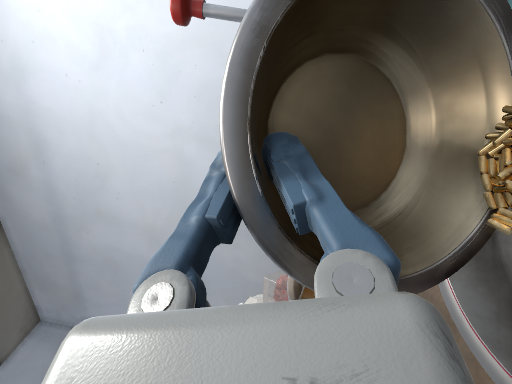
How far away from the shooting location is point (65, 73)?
1330 millimetres

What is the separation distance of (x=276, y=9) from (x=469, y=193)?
13.0cm

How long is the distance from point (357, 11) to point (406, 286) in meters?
0.13

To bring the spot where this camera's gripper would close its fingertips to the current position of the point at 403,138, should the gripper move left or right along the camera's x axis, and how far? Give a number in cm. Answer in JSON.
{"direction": "right", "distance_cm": 8.7}

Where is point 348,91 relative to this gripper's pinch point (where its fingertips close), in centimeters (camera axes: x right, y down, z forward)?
(4.9, -4.0, 3.0)

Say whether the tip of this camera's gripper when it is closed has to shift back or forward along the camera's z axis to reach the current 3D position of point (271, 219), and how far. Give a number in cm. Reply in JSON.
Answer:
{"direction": "back", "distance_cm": 2.0}

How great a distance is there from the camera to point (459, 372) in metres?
0.04

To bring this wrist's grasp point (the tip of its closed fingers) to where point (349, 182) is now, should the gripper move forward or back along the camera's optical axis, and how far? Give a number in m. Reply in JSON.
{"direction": "forward", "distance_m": 0.037}

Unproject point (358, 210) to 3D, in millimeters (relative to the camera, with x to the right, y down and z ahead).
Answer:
(61, 11, 163)

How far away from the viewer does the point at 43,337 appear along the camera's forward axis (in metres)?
2.29

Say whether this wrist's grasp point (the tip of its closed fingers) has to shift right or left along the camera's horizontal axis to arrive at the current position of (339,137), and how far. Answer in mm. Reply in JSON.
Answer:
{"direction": "right", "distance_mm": 44}

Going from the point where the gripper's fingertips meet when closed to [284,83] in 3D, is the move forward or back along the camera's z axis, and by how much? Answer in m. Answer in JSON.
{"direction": "forward", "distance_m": 0.020}

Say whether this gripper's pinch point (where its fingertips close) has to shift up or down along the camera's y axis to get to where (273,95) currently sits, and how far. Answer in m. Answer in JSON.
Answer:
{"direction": "up", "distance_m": 0.033}

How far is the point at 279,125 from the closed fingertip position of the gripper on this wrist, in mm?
31

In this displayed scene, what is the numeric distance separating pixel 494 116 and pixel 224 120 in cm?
13.7

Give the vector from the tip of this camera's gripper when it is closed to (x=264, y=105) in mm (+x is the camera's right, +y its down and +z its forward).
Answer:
(2, -26, 11)

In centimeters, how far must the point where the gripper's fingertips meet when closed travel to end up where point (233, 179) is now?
3.1

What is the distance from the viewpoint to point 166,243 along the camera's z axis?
0.292 ft

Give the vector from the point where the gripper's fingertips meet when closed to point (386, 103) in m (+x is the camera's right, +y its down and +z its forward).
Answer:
(0.073, -0.036, 0.037)

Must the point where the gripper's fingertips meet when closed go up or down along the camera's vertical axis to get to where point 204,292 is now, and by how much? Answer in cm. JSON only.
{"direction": "down", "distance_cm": 4.6}
